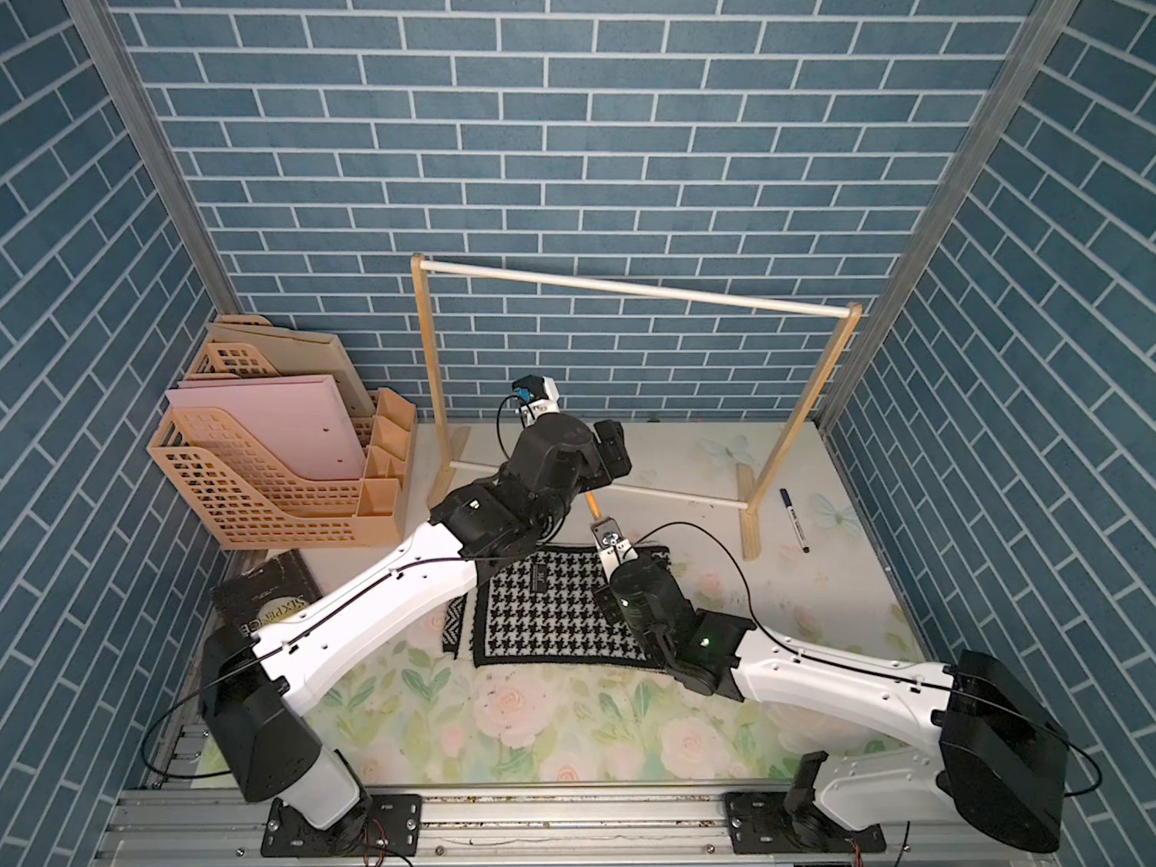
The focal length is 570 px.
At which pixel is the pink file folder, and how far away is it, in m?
(300, 427), 0.929 m
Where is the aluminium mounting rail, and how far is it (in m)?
(555, 857), 0.740 m
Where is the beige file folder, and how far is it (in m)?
(296, 353), 0.966 m
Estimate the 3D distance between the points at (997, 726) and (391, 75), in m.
0.998
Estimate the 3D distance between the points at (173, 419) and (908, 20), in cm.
115.5
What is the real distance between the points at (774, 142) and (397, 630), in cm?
85.6
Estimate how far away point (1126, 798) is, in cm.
63.8
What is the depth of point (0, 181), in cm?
59.8
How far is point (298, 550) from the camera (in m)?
1.018
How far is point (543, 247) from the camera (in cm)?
96.3
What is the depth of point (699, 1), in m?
0.712
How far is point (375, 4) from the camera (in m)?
0.713
